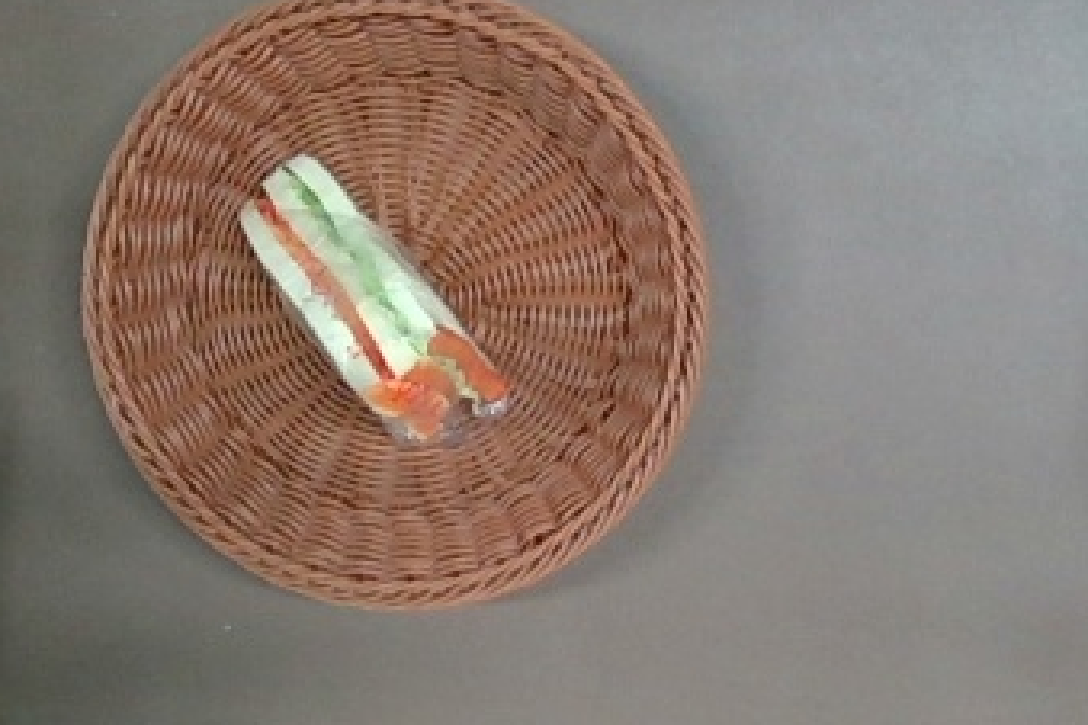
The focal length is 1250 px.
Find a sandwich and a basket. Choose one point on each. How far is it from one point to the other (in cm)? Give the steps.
Sandwich: at (377, 303), depth ≈ 57.1 cm
Basket: at (588, 194), depth ≈ 59.9 cm
Difference across the image ≈ 11.2 cm
Depth difference = 59.9 - 57.1 = 2.8 cm
Total distance = √(difference across the image² + depth difference²) = √(11.2² + 2.8²) = 11.5 cm
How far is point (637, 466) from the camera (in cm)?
58.6
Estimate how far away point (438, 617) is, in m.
0.648
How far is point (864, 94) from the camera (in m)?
0.607
